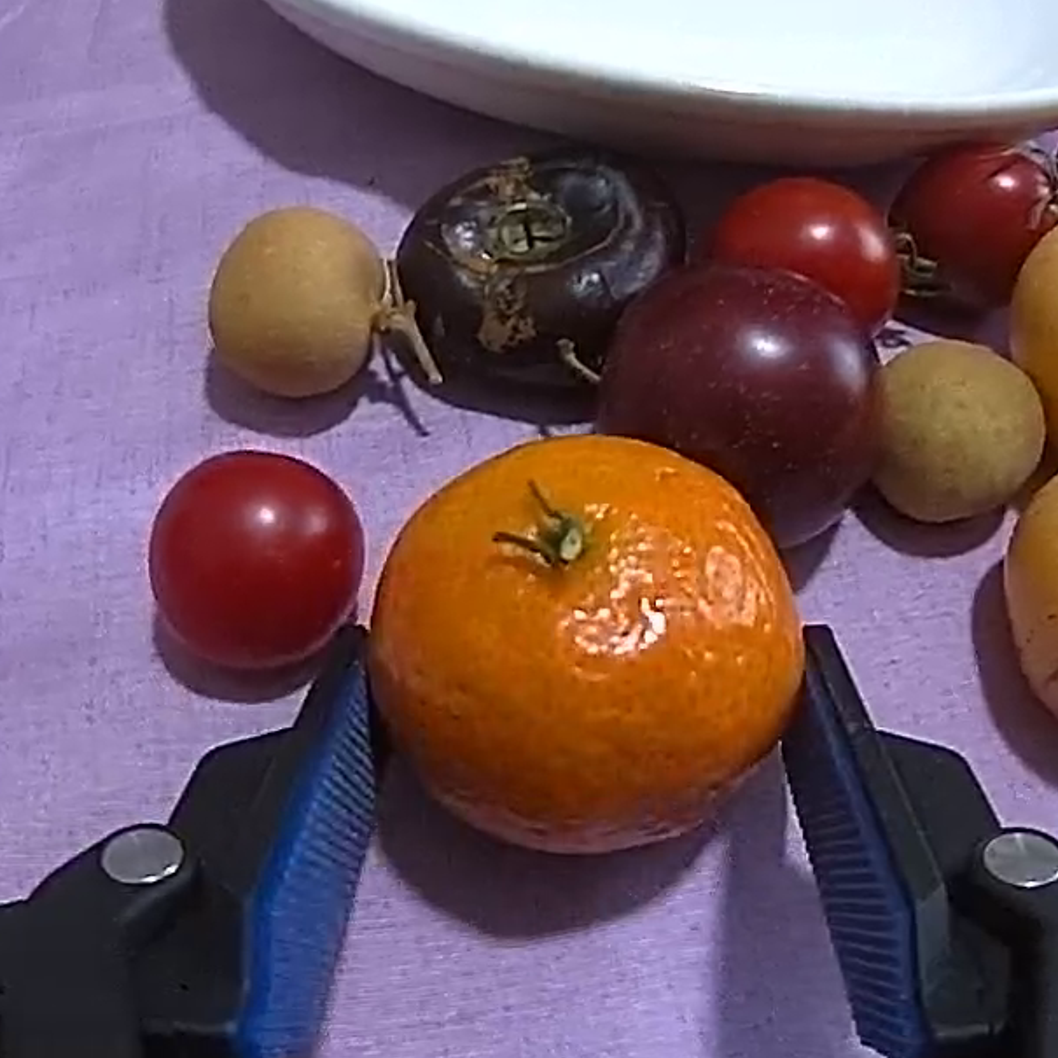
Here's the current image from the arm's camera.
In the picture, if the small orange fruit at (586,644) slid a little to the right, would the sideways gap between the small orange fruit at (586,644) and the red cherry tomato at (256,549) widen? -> Yes.
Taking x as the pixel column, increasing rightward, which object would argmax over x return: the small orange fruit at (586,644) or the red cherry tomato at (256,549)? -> The small orange fruit.
